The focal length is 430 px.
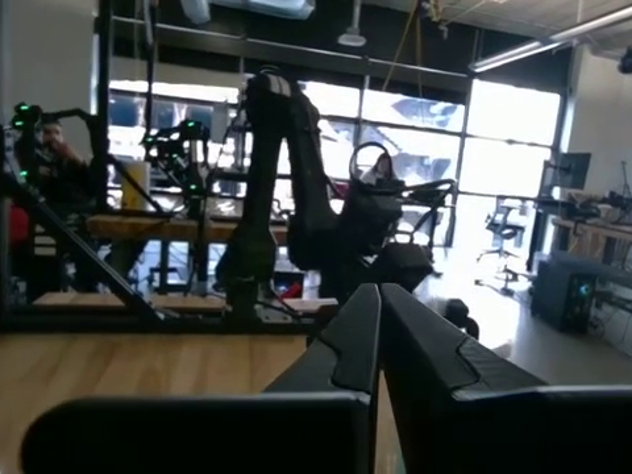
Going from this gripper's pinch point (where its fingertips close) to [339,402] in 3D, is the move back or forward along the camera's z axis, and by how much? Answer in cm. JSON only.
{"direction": "back", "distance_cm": 7.2}

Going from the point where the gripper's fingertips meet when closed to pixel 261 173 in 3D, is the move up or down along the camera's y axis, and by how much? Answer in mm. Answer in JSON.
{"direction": "up", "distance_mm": 114}

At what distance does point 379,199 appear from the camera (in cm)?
47.4

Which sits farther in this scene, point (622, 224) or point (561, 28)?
point (561, 28)

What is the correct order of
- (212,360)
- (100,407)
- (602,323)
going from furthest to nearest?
(602,323) > (212,360) > (100,407)

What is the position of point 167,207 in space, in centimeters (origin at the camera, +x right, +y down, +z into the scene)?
(-61.7, -12.5, 184.2)

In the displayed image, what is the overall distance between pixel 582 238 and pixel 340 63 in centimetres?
286.5

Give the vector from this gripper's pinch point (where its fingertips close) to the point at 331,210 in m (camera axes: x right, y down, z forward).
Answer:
(0.002, -0.052, 0.439)

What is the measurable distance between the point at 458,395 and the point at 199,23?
15.306 ft

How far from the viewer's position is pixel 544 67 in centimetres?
455.8

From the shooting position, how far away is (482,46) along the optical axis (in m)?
4.515

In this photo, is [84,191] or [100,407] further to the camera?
[84,191]

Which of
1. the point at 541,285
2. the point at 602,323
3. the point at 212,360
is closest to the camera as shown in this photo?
the point at 212,360

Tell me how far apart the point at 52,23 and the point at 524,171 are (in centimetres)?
464.7

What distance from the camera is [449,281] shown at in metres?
4.134

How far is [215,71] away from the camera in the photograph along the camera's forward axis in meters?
4.257

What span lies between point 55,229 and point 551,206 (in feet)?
13.109

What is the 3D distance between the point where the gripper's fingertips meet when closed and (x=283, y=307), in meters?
0.680

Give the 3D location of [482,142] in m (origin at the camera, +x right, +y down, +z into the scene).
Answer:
(1.865, -1.053, 4.646)

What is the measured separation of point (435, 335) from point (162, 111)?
177.71 inches

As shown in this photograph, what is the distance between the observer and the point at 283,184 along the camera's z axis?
0.704m

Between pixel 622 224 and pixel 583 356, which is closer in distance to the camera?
pixel 583 356

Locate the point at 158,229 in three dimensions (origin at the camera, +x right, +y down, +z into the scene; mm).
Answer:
(-575, -27, 1618)

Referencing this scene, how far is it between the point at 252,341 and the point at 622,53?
5114mm

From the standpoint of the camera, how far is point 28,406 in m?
0.485

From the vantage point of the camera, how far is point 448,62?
14.822 ft

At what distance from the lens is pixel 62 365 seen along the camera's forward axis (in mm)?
574
